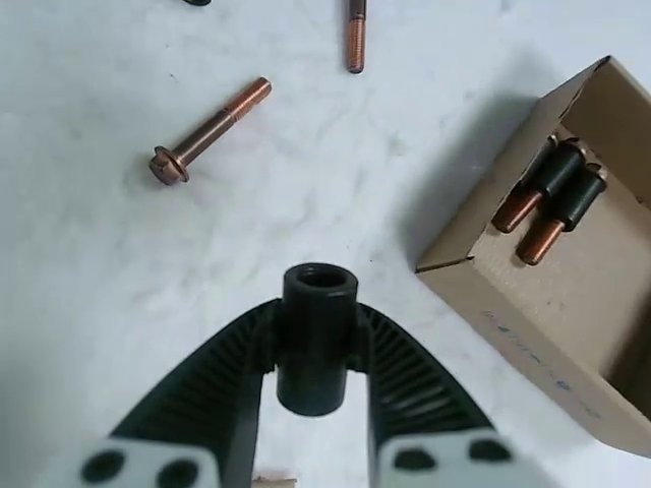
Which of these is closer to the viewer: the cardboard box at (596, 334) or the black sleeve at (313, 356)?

The black sleeve.

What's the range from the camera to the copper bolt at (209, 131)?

21.9 cm.

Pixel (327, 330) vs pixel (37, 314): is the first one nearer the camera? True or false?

True.

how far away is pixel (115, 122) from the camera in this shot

21.8 cm.

